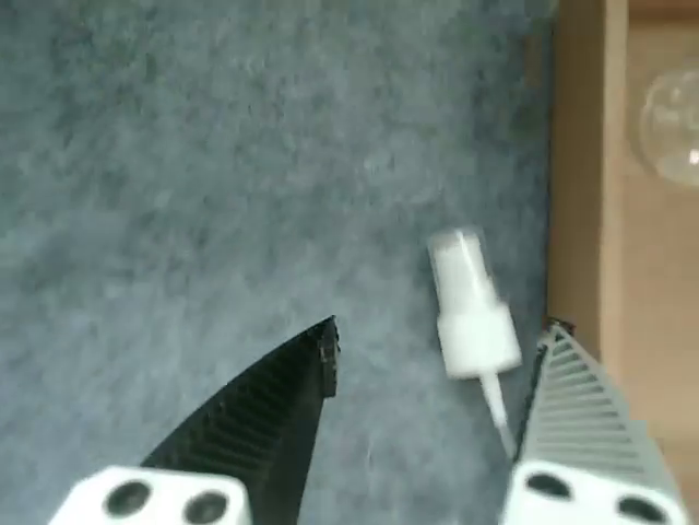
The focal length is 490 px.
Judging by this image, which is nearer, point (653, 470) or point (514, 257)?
point (653, 470)

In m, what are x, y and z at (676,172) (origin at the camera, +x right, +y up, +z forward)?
(0.101, 0.027, 0.152)

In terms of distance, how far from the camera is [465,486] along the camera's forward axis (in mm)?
164

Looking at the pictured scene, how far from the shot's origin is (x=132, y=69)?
163 mm

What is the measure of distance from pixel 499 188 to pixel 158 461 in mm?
124

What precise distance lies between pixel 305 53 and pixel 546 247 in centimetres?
9.9

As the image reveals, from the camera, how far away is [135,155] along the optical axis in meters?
0.165

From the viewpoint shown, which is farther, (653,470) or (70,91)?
(70,91)

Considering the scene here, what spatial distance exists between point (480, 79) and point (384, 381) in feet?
0.334

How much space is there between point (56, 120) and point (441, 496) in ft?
0.589

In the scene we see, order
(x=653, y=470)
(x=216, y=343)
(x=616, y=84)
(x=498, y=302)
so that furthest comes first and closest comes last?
(x=216, y=343) → (x=498, y=302) → (x=616, y=84) → (x=653, y=470)

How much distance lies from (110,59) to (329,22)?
0.240 feet

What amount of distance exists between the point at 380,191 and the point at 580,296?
6.7 cm

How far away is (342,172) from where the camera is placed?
0.161 m

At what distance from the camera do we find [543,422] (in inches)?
3.49

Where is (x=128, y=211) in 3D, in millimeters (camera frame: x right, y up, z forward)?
(-74, 17, 166)

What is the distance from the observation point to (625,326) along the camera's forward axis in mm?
156

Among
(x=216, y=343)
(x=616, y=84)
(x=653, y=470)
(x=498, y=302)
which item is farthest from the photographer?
(x=216, y=343)

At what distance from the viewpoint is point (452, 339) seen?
143 mm

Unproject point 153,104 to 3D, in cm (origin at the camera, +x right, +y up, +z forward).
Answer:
(-6.4, 5.2, 16.4)

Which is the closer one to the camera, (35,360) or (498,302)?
(498,302)

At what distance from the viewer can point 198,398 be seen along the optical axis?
168mm

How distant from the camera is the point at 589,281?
123 millimetres
